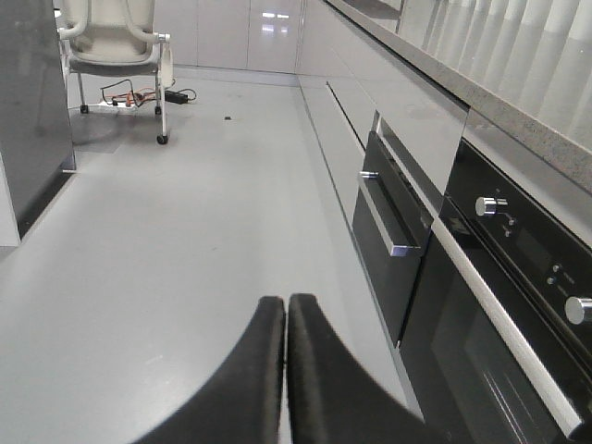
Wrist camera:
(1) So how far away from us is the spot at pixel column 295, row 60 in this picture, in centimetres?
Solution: About 386.8cm.
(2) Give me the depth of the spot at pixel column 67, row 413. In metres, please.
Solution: About 1.077m.
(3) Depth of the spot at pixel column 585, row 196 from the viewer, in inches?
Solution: About 21.6in.
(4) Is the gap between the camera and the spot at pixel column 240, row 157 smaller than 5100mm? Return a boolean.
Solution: True
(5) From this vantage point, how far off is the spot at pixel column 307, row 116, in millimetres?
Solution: About 3199mm.
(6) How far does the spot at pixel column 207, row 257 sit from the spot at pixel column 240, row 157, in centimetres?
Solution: About 94.4cm.
